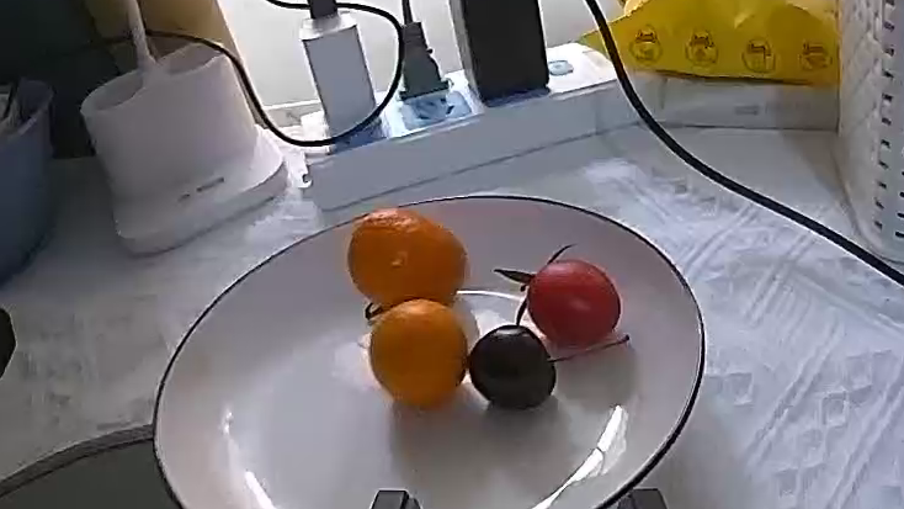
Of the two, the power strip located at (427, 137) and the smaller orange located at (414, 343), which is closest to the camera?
smaller orange

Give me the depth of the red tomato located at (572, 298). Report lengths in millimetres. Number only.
248

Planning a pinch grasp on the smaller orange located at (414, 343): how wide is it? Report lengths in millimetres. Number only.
31

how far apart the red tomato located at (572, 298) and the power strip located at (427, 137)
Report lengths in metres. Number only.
0.154

